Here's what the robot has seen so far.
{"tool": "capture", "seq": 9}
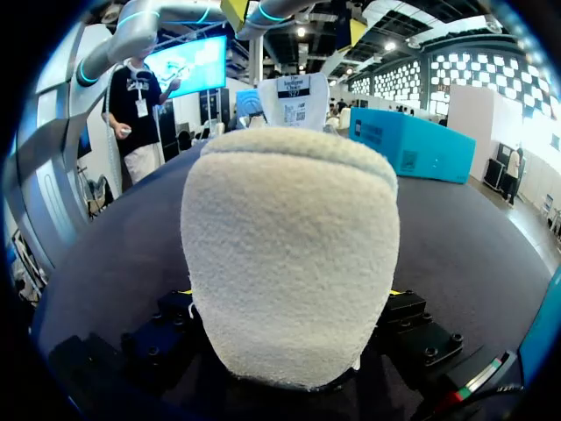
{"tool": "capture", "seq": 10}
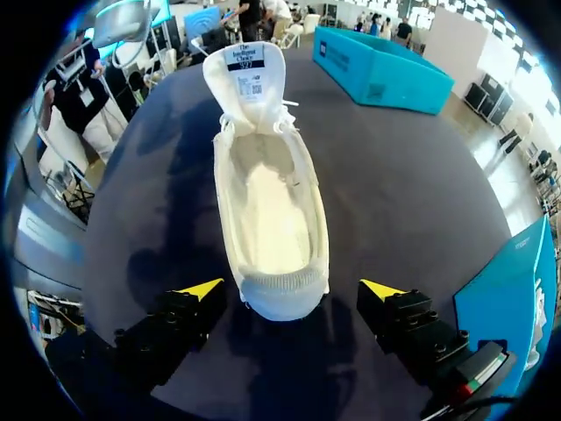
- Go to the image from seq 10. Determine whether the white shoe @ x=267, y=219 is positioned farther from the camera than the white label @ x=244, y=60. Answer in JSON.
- {"estimate": true}
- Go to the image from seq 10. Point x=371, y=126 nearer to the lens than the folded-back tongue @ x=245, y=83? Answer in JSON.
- {"estimate": false}
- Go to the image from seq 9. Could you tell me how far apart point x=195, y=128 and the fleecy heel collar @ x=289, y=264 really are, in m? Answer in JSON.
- {"estimate_m": 4.48}
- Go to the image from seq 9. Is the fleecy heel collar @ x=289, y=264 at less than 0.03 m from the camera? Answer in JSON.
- {"estimate": false}
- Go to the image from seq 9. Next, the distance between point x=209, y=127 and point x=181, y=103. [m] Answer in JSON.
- {"estimate_m": 0.91}
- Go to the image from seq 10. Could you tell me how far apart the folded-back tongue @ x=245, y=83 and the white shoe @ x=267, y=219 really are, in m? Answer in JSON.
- {"estimate_m": 0.15}
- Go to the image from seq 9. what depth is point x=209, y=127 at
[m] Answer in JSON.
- {"estimate_m": 3.08}
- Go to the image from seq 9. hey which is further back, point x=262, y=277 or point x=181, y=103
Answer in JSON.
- {"estimate": "point x=181, y=103"}
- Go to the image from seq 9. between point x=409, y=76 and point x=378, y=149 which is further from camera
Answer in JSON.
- {"estimate": "point x=409, y=76"}
